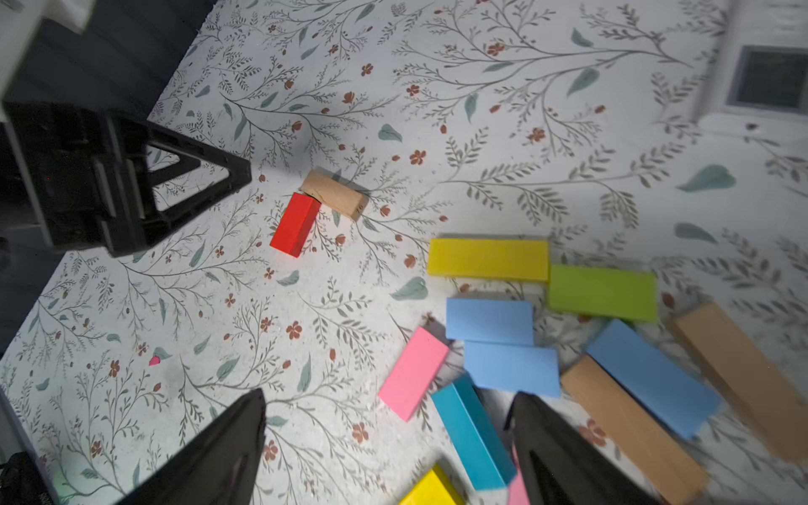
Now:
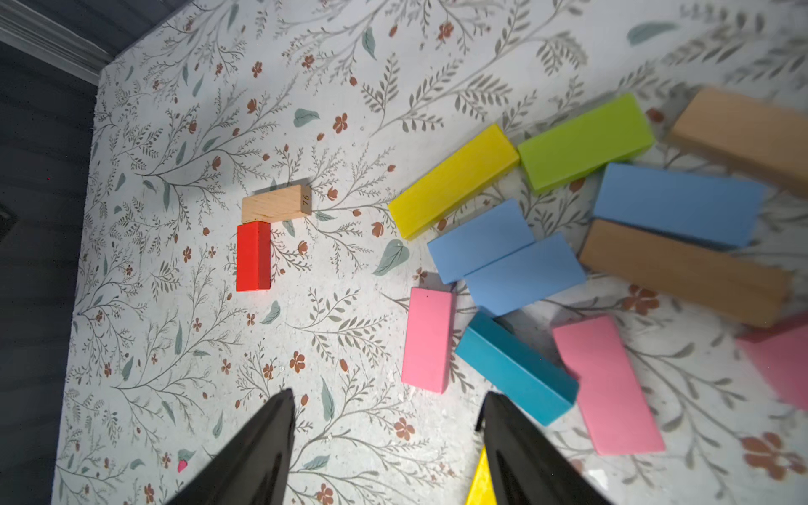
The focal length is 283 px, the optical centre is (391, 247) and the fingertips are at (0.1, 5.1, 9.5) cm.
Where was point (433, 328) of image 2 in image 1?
[421, 367]
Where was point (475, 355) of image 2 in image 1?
[446, 406]
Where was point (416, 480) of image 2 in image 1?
[352, 478]
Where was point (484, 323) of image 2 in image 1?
[465, 386]
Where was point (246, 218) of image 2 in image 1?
[304, 189]
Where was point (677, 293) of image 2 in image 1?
[621, 445]
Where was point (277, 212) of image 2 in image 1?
[332, 202]
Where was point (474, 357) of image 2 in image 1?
[444, 408]
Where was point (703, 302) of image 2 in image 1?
[638, 463]
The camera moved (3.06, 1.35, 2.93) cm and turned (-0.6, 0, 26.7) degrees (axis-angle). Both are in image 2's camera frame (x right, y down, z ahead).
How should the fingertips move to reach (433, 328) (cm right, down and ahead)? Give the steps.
In image 1: (421, 367)
Lens distortion: small, but non-square pixels can throw off triangulation
Depth ≈ 18.5 cm
Right of the camera ≈ 2.7 cm
Down from the camera ≈ 4.9 cm
From the fingertips = (right, down, depth) - fingertips = (2.7, 4.9, 18.5) - (0.1, 5.1, 9.5) = (2.6, -0.2, 9.0) cm
Between the fingers? no
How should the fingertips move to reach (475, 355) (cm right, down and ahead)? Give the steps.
In image 1: (446, 406)
Lens distortion: small, but non-square pixels can throw off triangulation
Depth ≈ 16.6 cm
Right of the camera ≈ 4.9 cm
Down from the camera ≈ 5.9 cm
From the fingertips = (right, down, depth) - fingertips = (4.9, 5.9, 16.6) - (0.1, 5.1, 9.5) = (4.8, 0.8, 7.1) cm
Between the fingers? no
